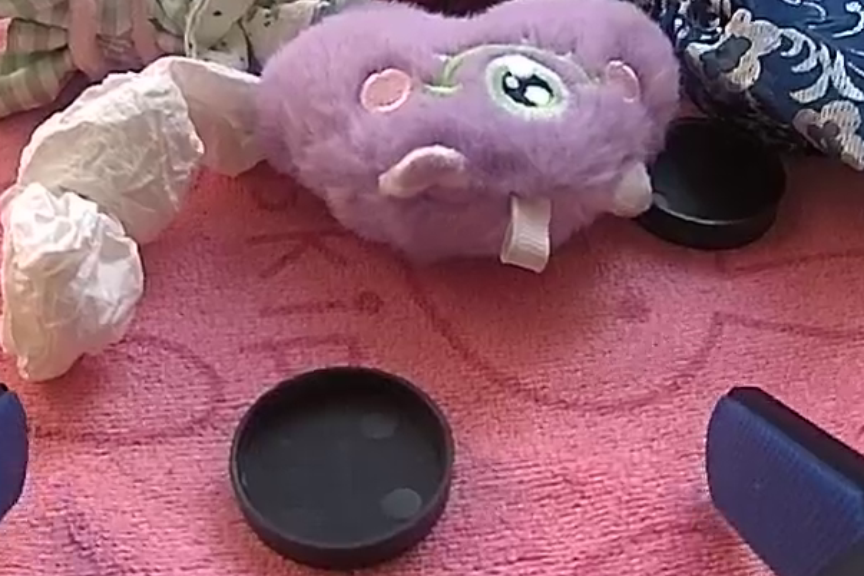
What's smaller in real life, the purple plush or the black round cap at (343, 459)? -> The black round cap
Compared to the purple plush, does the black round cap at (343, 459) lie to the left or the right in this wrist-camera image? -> Left
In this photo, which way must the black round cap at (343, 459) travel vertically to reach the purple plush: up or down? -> Up
